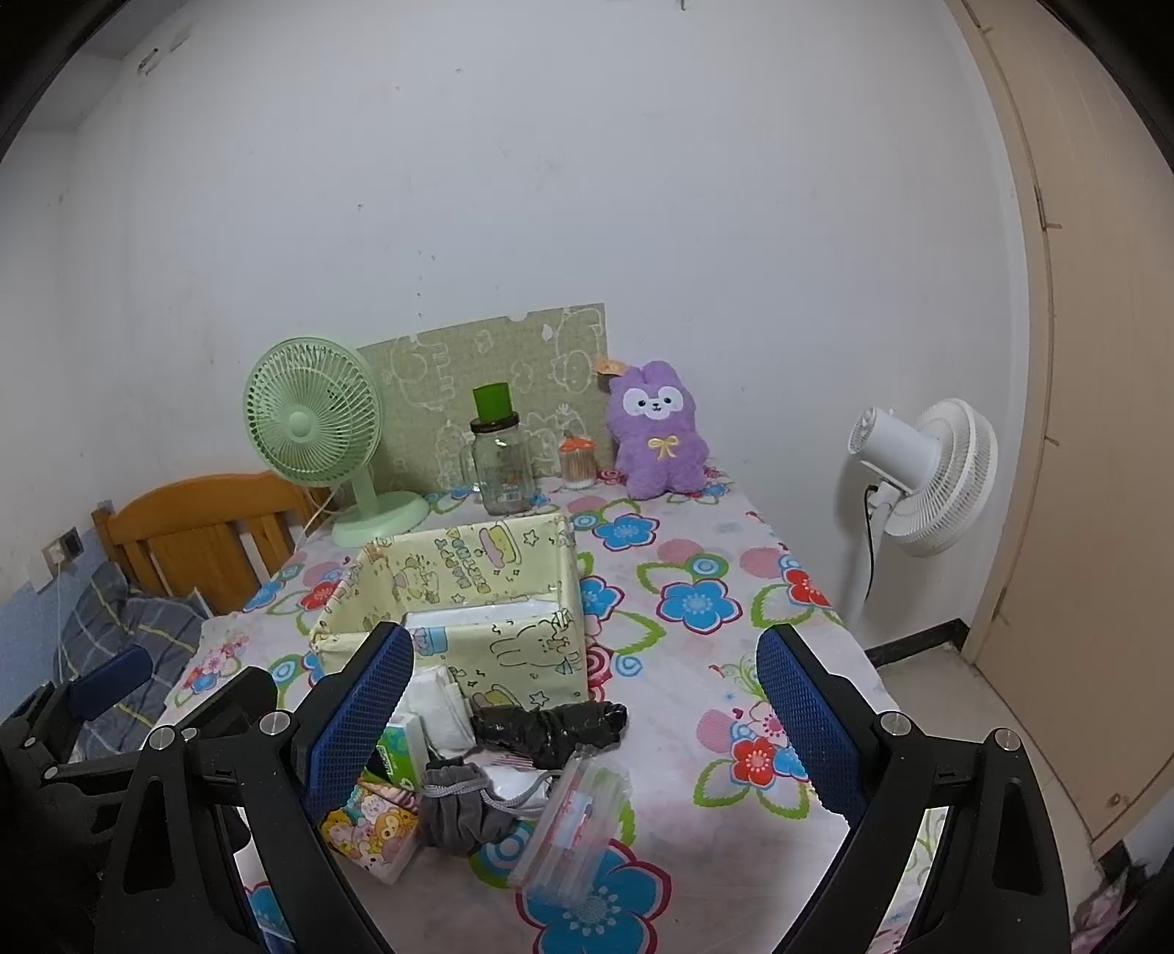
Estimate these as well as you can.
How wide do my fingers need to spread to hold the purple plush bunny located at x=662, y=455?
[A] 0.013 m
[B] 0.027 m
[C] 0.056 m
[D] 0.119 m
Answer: D
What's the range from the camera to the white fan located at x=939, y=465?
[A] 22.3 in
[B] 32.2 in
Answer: A
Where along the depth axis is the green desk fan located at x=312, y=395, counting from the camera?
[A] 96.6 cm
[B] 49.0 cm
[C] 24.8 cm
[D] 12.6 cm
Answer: B
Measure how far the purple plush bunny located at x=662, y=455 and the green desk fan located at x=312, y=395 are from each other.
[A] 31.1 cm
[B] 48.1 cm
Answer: B
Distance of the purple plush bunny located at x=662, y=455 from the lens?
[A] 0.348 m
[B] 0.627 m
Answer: B
